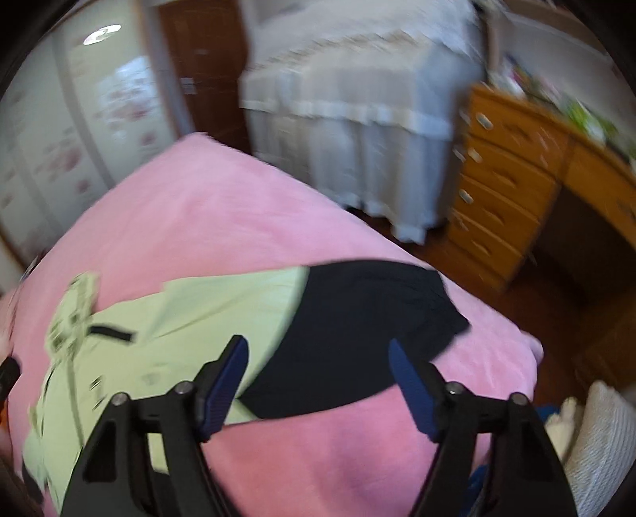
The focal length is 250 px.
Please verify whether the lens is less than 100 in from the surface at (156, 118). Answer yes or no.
yes
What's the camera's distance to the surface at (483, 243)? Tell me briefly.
Around 29.9 in.
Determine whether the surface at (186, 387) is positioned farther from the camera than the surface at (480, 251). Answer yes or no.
no
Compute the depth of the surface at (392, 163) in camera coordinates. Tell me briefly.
I'd estimate 32.2 in.
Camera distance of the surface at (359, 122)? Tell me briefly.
Depth: 30.9 in.
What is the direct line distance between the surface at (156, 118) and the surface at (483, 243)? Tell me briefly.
Estimated: 89.6 in.
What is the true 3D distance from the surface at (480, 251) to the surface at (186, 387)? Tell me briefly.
Estimated: 39.1 in.
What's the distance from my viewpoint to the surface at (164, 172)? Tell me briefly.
31.4 in.
